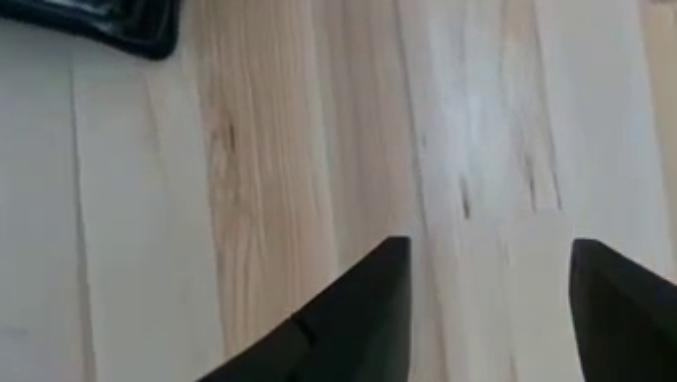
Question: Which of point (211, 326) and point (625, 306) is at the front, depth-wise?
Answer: point (625, 306)

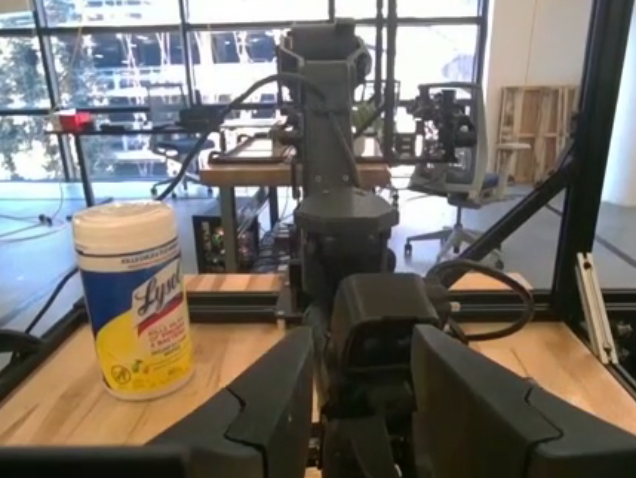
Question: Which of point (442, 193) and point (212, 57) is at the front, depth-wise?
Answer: point (442, 193)

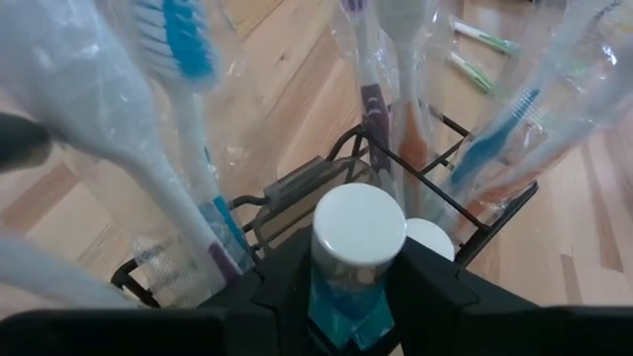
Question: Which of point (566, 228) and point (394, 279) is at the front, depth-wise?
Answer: point (394, 279)

